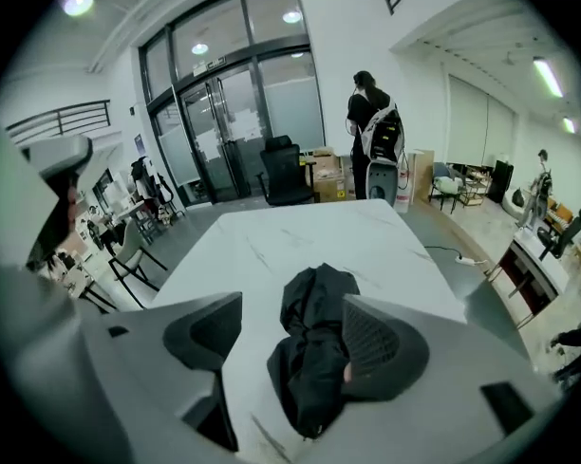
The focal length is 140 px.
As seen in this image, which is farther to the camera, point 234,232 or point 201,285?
point 234,232

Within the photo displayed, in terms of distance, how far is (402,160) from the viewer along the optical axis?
4.988 ft

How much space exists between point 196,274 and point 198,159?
10.504 feet

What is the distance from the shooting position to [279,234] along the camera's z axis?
43.9 centimetres

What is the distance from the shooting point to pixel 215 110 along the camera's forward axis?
6.426 feet

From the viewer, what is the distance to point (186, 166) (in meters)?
2.681

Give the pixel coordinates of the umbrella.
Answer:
[314, 365]

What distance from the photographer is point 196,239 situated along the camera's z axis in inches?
80.93

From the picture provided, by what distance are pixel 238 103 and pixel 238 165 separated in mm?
1154

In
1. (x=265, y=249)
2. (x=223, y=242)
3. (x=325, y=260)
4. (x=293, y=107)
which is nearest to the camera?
(x=325, y=260)

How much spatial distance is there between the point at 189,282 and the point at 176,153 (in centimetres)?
368.4

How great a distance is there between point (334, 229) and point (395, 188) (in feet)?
3.714

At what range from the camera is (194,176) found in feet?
9.277

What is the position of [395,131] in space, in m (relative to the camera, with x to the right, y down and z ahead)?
(0.833, -0.794, 0.832)

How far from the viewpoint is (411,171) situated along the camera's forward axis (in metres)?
1.475

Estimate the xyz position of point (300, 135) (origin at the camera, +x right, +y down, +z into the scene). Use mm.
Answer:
(169, -1688, 2199)

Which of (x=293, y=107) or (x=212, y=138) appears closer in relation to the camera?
(x=293, y=107)

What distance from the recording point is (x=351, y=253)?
32.9 centimetres

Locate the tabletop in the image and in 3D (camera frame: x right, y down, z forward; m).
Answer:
(275, 241), at (-0.043, 0.028, 0.418)
